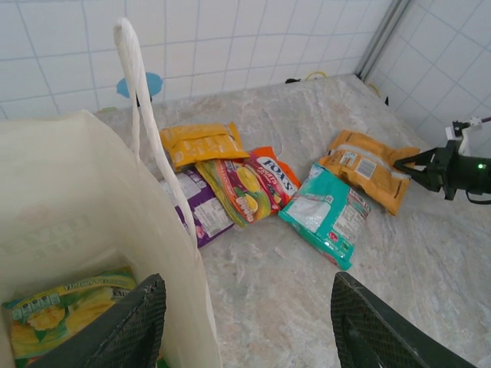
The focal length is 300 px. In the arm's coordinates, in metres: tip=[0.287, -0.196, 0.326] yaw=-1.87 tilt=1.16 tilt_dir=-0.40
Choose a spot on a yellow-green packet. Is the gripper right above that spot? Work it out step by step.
Yellow-green packet: at (62, 310)
Where the gripper would land: below the picture
Offset right in the picture ≈ -0.144 m
Offset up in the picture ≈ 0.060 m
Picture right, in the arm's axes = (cos(yaw), sin(yaw)) = (cos(-1.87), sin(-1.87)) = (-0.295, -0.956)
Picture up, in the arm's axes = (-sin(yaw), cos(yaw)) = (0.956, -0.295)
Move = offset right × picture right + offset up × picture up = -0.144 × (-0.295, -0.956) + 0.060 × (0.956, -0.295) = (0.100, 0.120) m
New position = tip + move = (0.287, -0.196) + (0.100, 0.120) = (0.387, -0.076) m
Distance to move = √(0.100² + 0.120²) = 0.156 m
Lined up (within 0.02 m)? 0.156 ≥ 0.02, so no
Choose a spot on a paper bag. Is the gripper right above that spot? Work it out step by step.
Paper bag: at (69, 198)
Where the gripper would land: below the picture
Offset right in the picture ≈ -0.129 m
Offset up in the picture ≈ 0.124 m
Picture right, in the arm's axes = (cos(yaw), sin(yaw)) = (cos(-1.87), sin(-1.87)) = (-0.295, -0.956)
Picture up, in the arm's axes = (-sin(yaw), cos(yaw)) = (0.956, -0.295)
Move = offset right × picture right + offset up × picture up = -0.129 × (-0.295, -0.956) + 0.124 × (0.956, -0.295) = (0.157, 0.087) m
New position = tip + move = (0.287, -0.196) + (0.157, 0.087) = (0.444, -0.109) m
Distance to move = √(0.157² + 0.087²) = 0.179 m
Lined up (within 0.02 m)? 0.179 ≥ 0.02, so no
